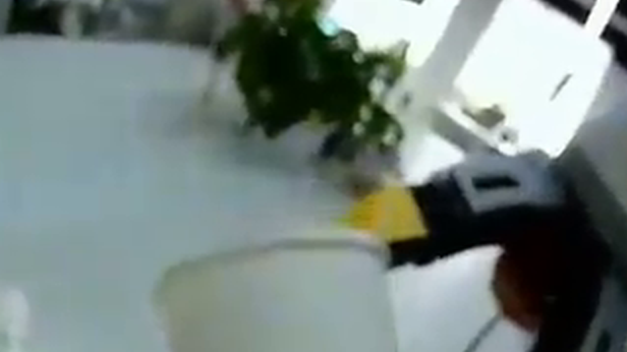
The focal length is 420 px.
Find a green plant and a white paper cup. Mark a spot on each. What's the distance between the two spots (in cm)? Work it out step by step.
Green plant: at (297, 71), depth: about 66.7 cm
White paper cup: at (280, 327), depth: about 9.0 cm
Gap in the image plane: about 24.6 cm
Depth gap = 66.7 - 9.0 = 57.7 cm
Straight-line distance = sqrt(gap in the image plane^2 + depth gap^2) = sqrt(24.6^2 + 57.7^2) = 62.7 cm
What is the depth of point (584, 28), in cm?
391.3
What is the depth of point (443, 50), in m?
5.026
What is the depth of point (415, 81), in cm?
530.6
